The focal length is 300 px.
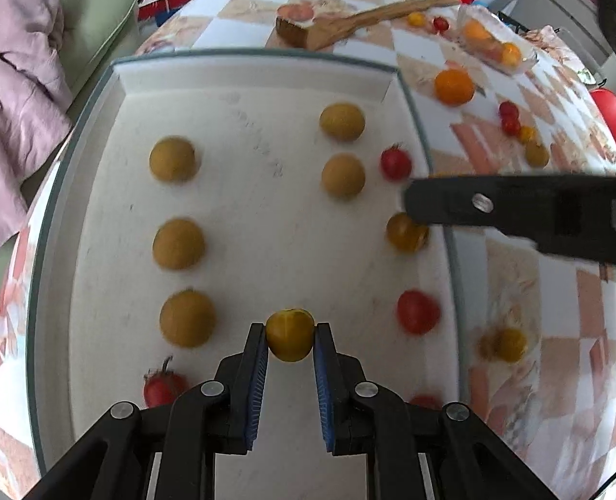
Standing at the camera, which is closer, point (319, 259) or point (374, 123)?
point (319, 259)

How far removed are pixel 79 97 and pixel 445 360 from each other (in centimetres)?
76.4

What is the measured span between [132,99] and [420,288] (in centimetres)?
24.0

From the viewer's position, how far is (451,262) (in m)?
0.140

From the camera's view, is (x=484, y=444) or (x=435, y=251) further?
(x=435, y=251)

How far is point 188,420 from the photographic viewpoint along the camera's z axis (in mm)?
61

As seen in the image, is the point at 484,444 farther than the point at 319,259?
No

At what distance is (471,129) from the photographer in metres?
0.225

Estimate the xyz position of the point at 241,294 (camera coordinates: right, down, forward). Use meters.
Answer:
(-0.033, 0.022, 0.146)

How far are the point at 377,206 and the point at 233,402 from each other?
0.454 feet

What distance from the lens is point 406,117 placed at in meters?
0.176

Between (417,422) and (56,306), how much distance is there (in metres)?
0.172

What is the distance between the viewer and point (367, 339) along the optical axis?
149 millimetres

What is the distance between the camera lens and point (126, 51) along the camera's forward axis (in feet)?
1.753

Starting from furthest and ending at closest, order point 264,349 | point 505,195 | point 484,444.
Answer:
point 264,349 > point 505,195 > point 484,444

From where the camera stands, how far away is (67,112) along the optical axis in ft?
1.406

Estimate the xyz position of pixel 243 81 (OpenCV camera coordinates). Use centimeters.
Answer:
(-4.5, -12.3, 18.8)

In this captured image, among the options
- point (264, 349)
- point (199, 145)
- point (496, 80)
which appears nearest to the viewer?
point (264, 349)

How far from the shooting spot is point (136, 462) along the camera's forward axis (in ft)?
0.161

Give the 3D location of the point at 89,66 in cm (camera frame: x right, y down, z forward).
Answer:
(-47.3, -41.4, 43.0)

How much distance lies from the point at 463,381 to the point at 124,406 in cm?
14.1

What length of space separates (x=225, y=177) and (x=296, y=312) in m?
0.094

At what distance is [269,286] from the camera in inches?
5.87
